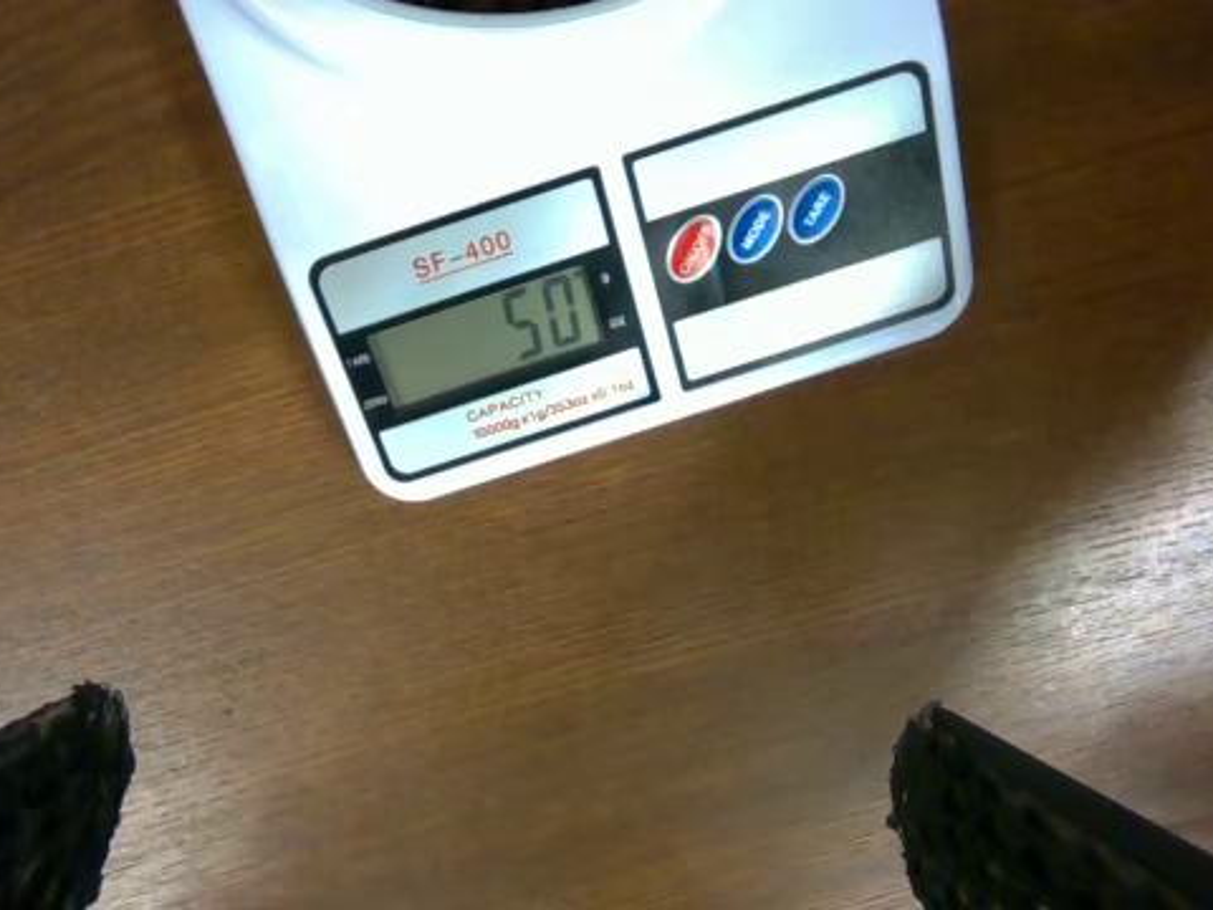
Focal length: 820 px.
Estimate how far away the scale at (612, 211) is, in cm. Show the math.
Actual size: about 15.9 cm
Edges: (274, 250), (969, 250)
Size in pixels = 969 - 274 = 695 px
Distance from the camera = focal length * actual size / size in pixels = 820 * 15.9 / 695 = 18.8 cm
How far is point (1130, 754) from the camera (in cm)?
23.9
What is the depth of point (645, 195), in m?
0.182
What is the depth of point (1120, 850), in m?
0.064
